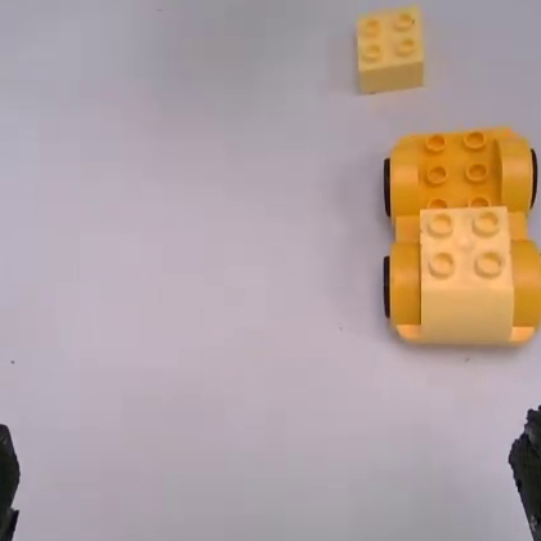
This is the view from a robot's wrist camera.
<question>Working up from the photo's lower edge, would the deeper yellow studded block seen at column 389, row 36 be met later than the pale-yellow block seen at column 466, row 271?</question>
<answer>yes</answer>
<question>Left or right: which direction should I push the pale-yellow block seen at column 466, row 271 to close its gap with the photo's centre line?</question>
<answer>left</answer>
